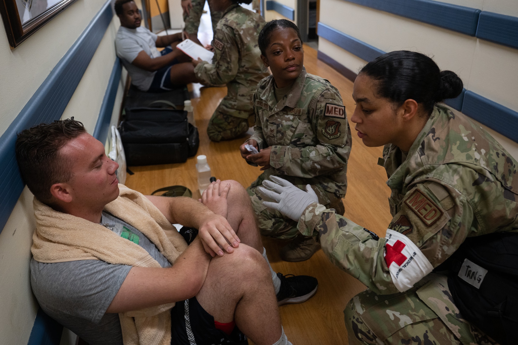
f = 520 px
[INFO] gripper opening for the clear water bottle at (203, 173): 0.2 feet.
[INFO] the white latex glove aperture needed: 0.3 feet.
[INFO] width across the black sneaker at (295, 288): 0.3 feet.
